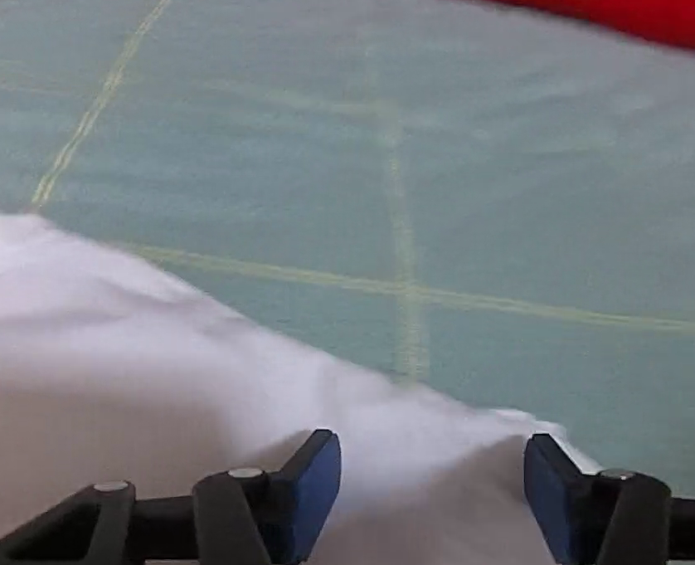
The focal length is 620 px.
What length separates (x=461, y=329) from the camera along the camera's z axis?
0.217 m

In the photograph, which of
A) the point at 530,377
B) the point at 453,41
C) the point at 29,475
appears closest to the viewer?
the point at 29,475

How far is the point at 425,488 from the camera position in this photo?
0.153m

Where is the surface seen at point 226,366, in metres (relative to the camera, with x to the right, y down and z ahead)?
(-0.032, 0.022, 0.161)

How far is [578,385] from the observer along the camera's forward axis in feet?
0.672

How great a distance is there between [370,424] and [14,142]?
215mm

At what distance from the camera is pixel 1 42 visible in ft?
1.087

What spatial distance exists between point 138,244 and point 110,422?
0.315 ft

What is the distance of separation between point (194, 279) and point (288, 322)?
38 millimetres

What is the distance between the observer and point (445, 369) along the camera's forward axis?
0.663 ft

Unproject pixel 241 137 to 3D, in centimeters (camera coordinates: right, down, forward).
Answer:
(-5.1, -6.9, 28.7)

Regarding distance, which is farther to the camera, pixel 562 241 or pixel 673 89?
pixel 673 89

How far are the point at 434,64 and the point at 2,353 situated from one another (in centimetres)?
34.3

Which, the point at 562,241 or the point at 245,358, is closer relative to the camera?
the point at 245,358

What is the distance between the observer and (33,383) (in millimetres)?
141

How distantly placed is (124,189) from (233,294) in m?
0.076

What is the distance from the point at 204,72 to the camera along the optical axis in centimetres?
33.4

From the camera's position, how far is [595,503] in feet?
0.334

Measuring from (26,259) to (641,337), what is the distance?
8.93 inches

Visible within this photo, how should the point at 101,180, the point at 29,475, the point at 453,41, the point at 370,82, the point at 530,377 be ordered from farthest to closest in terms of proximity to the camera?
the point at 453,41, the point at 370,82, the point at 101,180, the point at 530,377, the point at 29,475

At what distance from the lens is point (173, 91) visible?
1.019 ft

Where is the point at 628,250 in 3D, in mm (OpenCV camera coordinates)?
(135, -16, 277)

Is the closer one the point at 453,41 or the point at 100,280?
the point at 100,280
